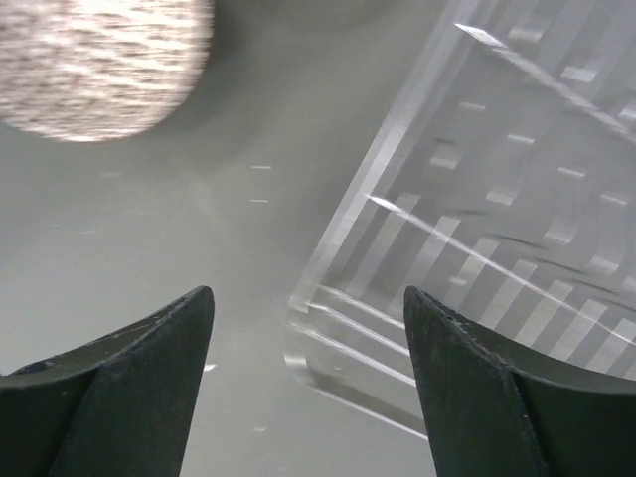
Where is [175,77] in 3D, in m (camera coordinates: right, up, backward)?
(-0.066, 0.076, -0.178)

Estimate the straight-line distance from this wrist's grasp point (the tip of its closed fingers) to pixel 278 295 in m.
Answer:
0.117

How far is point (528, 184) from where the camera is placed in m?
0.262

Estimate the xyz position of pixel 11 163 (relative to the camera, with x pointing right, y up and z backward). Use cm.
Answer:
(-18.5, 4.7, -23.3)

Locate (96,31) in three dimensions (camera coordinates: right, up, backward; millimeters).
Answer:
(-122, 116, -213)

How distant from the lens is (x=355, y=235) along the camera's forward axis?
0.258 meters

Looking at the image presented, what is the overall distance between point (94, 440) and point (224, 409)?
8.92 inches

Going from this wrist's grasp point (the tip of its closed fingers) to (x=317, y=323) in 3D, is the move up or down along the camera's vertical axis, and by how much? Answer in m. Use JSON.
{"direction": "down", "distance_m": 0.036}

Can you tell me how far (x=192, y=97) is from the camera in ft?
0.765

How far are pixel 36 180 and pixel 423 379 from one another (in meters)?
0.248

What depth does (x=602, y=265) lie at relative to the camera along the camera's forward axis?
0.916 feet

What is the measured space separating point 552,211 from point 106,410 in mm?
285

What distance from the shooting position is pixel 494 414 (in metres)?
0.077

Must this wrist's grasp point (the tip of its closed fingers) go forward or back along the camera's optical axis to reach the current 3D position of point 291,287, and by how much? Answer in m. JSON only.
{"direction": "forward", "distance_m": 0.113}

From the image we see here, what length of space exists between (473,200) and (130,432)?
24.0 centimetres

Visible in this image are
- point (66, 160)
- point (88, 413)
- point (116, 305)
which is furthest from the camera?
point (116, 305)

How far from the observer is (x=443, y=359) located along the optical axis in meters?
0.106

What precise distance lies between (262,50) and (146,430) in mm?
213

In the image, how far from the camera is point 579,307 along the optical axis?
0.932 ft

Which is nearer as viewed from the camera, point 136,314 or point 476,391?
point 476,391

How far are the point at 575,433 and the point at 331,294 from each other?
0.698 ft

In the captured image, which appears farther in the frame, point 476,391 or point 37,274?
point 37,274

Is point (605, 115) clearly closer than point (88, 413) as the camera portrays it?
No

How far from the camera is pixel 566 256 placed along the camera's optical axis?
27.5 cm

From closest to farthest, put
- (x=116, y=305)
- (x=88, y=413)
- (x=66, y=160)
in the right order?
(x=88, y=413), (x=66, y=160), (x=116, y=305)

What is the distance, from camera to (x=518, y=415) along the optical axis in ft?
0.223

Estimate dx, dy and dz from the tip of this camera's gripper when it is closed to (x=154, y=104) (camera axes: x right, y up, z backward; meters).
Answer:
(-0.072, 0.083, -0.029)
